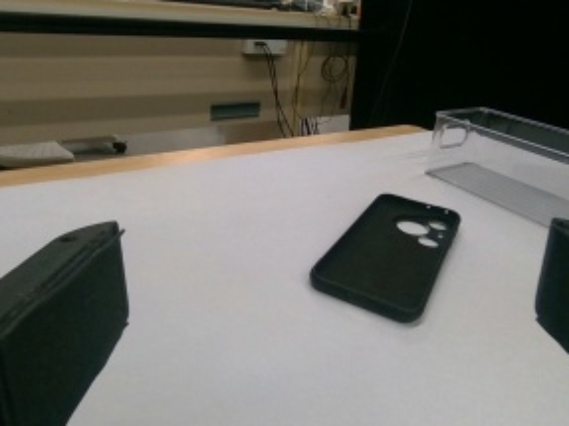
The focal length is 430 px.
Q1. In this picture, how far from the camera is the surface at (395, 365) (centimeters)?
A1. 24

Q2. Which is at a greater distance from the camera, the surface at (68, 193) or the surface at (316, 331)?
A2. surface at (68, 193)

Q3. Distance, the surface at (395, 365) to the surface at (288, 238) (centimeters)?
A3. 14

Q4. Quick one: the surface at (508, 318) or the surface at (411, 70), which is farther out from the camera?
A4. surface at (411, 70)

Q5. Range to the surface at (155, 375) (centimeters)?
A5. 22

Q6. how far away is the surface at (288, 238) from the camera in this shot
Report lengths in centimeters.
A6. 35

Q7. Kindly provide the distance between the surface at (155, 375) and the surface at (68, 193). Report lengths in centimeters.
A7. 24

